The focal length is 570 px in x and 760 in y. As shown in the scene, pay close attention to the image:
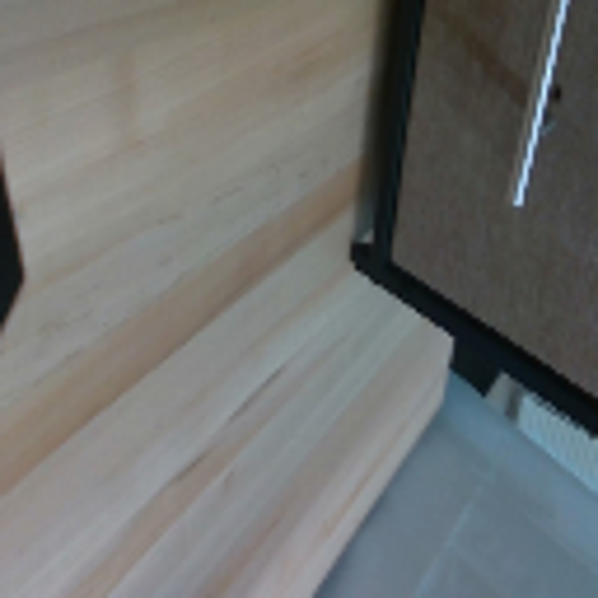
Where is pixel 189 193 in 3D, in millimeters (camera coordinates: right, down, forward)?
(-64, -45, 336)

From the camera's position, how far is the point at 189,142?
0.325 m

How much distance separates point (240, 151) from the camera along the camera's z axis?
1.175ft

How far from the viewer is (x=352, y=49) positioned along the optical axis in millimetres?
412

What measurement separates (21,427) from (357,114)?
11.18 inches

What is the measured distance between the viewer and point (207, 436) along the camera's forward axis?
423 mm

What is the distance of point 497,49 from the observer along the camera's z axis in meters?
0.377

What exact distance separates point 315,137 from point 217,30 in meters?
0.113

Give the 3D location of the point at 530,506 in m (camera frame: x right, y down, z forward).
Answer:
(0.340, 0.231, 0.859)

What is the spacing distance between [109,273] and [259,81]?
0.125m

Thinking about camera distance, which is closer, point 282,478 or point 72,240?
point 72,240

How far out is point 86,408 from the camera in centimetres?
32.6

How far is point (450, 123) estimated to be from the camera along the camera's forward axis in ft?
1.353

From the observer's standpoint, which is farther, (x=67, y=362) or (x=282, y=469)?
(x=282, y=469)

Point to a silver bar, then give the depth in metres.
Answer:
(539, 114), 0.354 metres

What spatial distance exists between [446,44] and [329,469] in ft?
1.177

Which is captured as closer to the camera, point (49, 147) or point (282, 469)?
point (49, 147)

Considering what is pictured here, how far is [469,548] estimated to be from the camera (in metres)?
0.798
